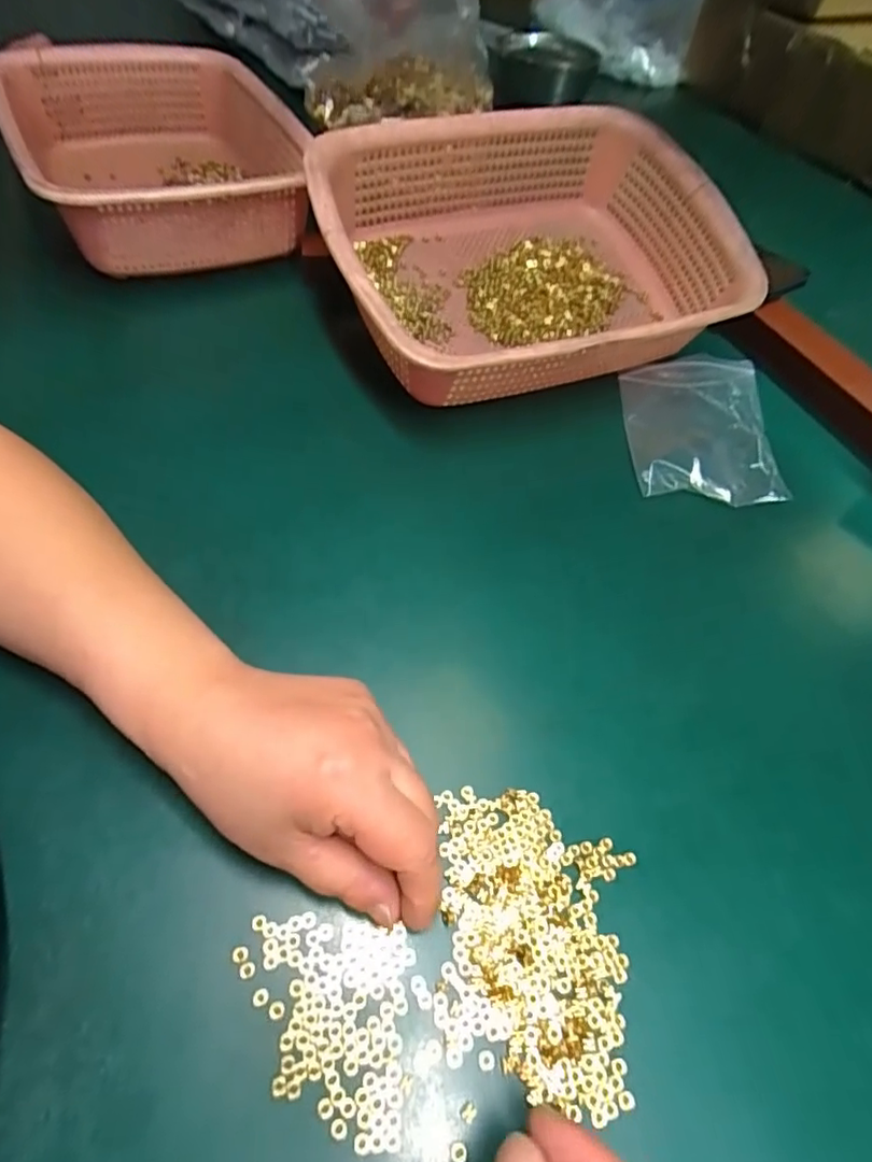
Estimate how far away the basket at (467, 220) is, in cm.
45.9
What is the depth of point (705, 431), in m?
0.42
